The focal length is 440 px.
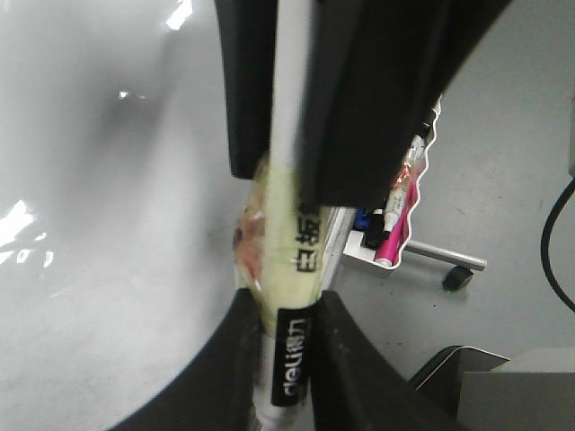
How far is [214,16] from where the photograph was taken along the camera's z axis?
0.201 meters

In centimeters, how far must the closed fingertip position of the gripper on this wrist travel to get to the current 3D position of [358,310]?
87.4

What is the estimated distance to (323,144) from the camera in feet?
0.286

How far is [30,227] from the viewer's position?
0.468 feet

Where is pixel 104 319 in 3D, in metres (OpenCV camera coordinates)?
(-0.064, 0.042, 0.156)

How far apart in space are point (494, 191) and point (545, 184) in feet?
0.444

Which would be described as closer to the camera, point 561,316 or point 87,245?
point 87,245

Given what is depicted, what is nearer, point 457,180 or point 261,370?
point 261,370

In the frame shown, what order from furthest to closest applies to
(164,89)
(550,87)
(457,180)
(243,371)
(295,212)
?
(550,87) → (457,180) → (164,89) → (295,212) → (243,371)

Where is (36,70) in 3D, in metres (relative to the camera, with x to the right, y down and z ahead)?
(-0.083, -0.042, 0.148)

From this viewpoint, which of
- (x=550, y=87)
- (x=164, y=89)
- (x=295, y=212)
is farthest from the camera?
(x=550, y=87)

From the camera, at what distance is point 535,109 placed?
4.057 feet

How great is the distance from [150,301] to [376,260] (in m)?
0.248

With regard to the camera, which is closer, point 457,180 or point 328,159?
point 328,159

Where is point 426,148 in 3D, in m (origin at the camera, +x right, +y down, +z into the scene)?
(0.130, -0.046, 0.419)

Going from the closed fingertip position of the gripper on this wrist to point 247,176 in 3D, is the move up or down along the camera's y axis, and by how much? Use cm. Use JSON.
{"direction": "up", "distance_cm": 3.9}

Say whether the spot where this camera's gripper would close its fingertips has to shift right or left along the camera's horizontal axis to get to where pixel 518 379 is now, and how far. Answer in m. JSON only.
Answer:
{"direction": "right", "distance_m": 0.292}

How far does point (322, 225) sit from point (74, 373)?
0.104 meters

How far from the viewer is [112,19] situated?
0.168m

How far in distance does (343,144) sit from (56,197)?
0.108 metres

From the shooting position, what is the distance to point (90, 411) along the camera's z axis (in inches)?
5.89

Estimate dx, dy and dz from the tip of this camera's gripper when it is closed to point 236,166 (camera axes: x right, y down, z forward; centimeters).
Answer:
(-1.3, -4.1, 0.1)

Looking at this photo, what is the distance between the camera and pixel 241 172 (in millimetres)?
117

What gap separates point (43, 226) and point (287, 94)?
0.331 feet

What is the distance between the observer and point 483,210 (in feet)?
3.514

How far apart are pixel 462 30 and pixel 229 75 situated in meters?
0.054

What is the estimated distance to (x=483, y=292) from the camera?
3.177 ft
